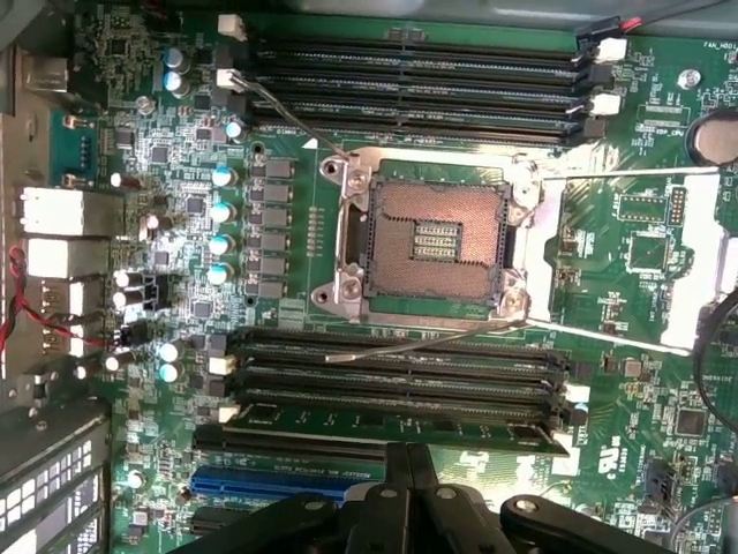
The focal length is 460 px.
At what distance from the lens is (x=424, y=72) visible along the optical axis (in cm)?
18.9

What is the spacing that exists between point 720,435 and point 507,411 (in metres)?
0.097

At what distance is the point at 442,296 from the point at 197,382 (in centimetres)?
11.8

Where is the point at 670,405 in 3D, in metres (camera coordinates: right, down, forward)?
(0.137, 0.056, 0.203)

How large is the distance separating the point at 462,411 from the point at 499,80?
0.472 ft

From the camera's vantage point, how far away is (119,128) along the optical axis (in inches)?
7.80

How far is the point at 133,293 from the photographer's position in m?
0.199

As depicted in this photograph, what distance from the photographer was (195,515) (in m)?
0.208

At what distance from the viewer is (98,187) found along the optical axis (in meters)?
0.201

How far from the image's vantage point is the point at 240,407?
0.194 m

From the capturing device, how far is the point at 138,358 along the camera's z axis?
0.683ft

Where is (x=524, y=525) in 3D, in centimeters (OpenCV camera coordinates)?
(3.3, 5.1, 9.4)

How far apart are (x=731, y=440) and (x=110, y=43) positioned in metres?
0.328

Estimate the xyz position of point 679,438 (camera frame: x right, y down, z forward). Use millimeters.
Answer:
(142, 71, 204)

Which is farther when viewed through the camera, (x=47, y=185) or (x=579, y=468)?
(x=579, y=468)

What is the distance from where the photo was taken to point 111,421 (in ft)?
0.695

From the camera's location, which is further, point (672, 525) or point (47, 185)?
point (672, 525)

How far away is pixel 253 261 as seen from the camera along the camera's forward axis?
0.201 meters

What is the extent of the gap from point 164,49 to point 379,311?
147 mm

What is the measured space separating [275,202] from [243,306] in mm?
49

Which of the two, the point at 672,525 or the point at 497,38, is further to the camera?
the point at 672,525
